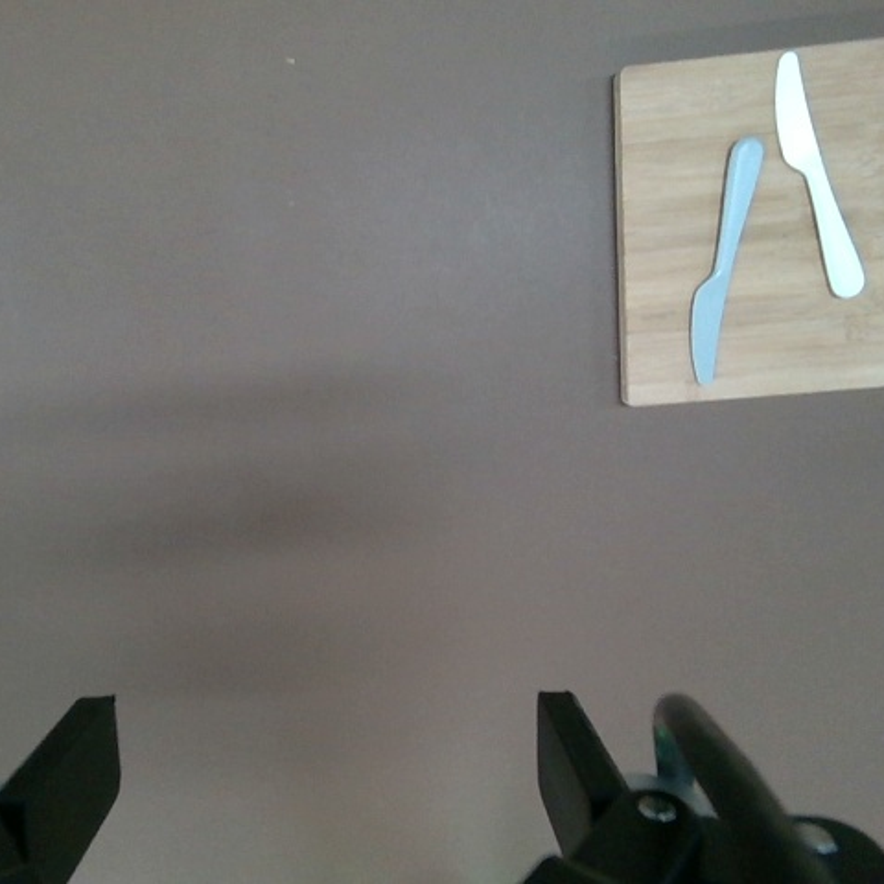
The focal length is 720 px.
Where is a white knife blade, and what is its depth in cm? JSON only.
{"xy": [794, 120], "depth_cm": 49.1}
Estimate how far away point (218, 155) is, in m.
0.52
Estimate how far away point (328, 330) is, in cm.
54.6
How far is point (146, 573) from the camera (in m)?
0.59
